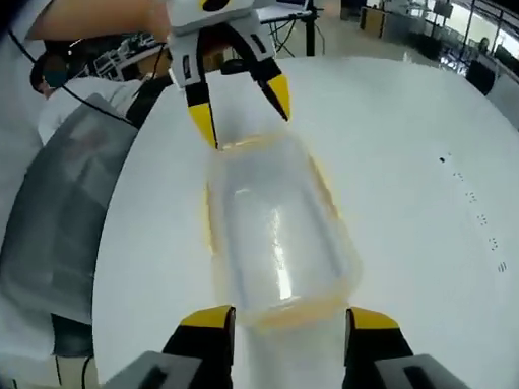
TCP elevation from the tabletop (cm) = 8.3
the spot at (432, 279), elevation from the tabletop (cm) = 0.0
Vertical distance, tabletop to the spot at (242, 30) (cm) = 18.4
